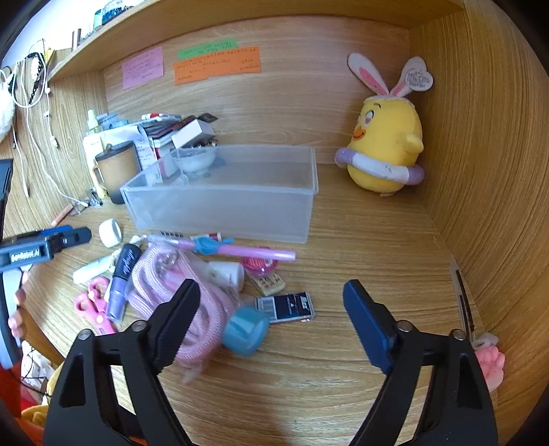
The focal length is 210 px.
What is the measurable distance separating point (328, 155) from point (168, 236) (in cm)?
38.1

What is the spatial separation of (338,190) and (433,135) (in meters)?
0.206

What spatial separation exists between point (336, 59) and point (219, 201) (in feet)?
1.208

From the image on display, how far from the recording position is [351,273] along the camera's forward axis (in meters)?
0.211

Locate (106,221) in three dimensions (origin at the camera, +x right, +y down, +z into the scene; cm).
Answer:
(-23.9, -0.9, 24.4)

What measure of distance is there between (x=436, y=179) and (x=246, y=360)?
0.361 meters

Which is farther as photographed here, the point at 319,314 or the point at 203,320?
the point at 319,314

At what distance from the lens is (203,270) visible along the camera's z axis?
0.181 m

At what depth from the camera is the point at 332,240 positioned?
255 mm

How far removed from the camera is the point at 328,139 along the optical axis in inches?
16.64

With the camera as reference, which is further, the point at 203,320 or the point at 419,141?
the point at 419,141

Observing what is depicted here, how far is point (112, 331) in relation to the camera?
14.6 cm

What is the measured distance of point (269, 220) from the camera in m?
0.238

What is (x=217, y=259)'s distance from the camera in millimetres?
238

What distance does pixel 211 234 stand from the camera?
0.251 meters

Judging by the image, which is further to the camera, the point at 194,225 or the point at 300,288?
the point at 194,225

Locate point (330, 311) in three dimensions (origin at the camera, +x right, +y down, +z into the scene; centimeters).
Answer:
(5.5, 7.6, 17.8)
